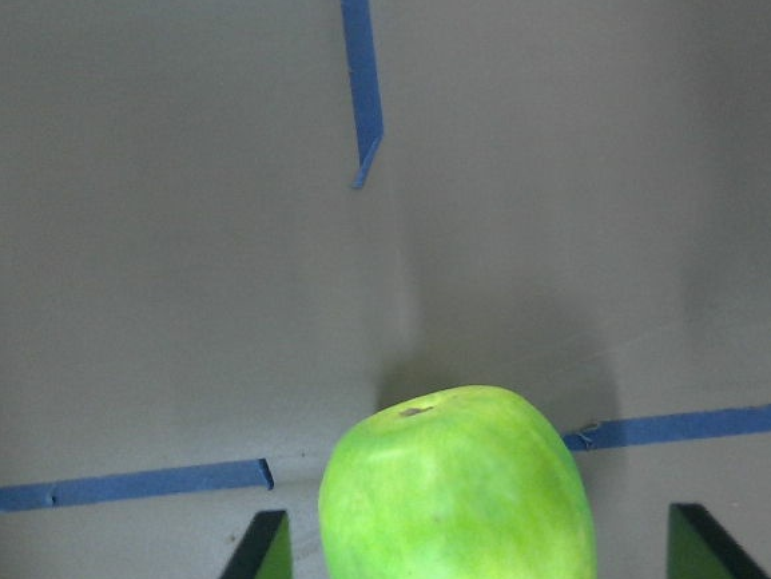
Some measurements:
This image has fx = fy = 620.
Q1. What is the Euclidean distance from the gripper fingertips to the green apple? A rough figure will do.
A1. 13 mm

